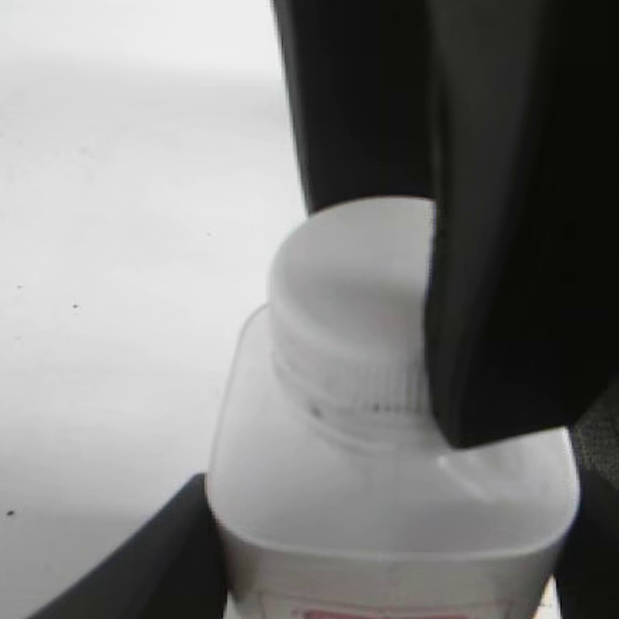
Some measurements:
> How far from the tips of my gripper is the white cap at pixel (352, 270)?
Roughly 48 mm.
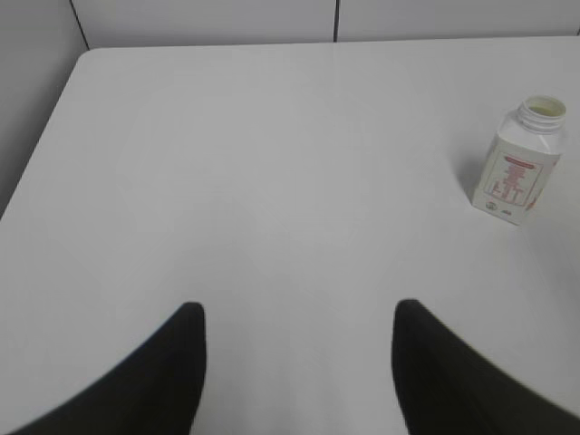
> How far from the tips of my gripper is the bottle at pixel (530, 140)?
Roughly 337 mm.
